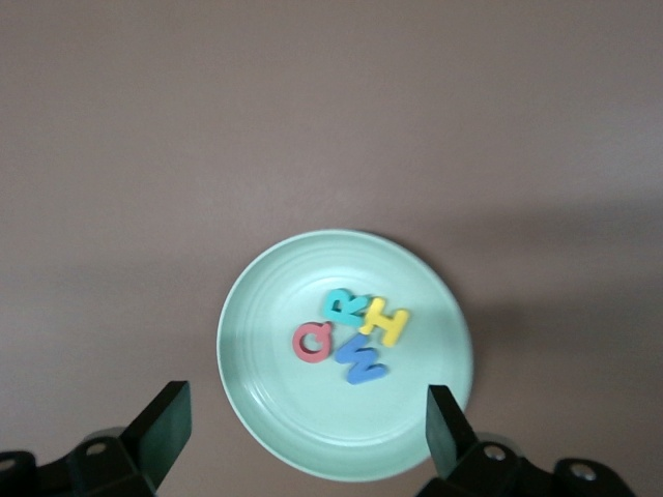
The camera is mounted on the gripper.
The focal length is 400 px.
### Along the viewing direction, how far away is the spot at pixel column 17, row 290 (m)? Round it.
0.40 metres

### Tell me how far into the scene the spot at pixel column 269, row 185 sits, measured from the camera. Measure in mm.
331 millimetres

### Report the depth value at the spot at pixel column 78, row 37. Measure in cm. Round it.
36 centimetres

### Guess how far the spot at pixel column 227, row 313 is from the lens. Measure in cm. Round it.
32 centimetres

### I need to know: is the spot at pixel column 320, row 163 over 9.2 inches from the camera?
yep

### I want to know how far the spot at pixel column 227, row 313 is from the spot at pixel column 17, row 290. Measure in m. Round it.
0.24 metres

